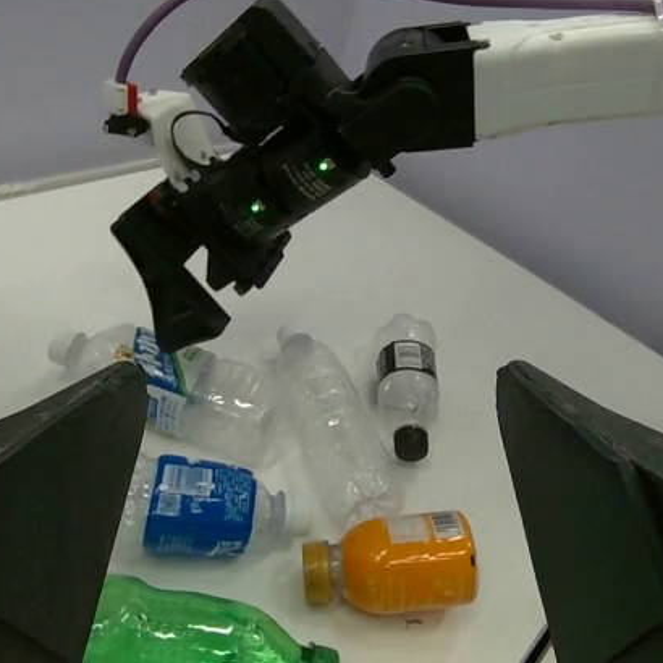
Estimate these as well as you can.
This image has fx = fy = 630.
- What would you say the width of the orange bottle at pixel (414,561) is? Spell it out.
- six centimetres
- Would you say the orange bottle at pixel (414,561) or the green bottle at pixel (152,631) is farther from the camera?
- the orange bottle
